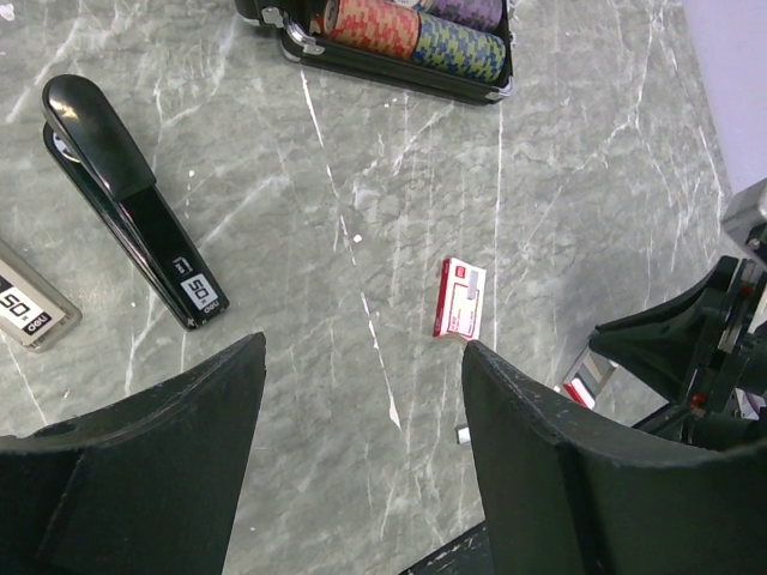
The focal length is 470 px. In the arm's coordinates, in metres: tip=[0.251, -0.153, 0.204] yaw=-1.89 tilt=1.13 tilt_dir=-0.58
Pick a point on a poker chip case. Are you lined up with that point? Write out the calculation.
Poker chip case: pixel (291, 17)
Spot straight below the gripper: (239, 361)
Error right in the picture ≈ 0.010 m
Error up in the picture ≈ 0.236 m
Picture right, in the arm's axes = (cos(yaw), sin(yaw)) = (cos(-1.89), sin(-1.89)) = (-0.314, -0.949)
Picture up, in the arm's axes = (-sin(yaw), cos(yaw)) = (0.949, -0.314)
Move = error right × picture right + error up × picture up = 0.010 × (-0.314, -0.949) + 0.236 × (0.949, -0.314) = (0.221, -0.084) m
New position = tip + move = (0.251, -0.153) + (0.221, -0.084) = (0.472, -0.237) m
Distance to move = √(0.221² + (-0.084)²) = 0.236 m
Lined up (within 0.02 m)? 0.236 ≥ 0.02, so no
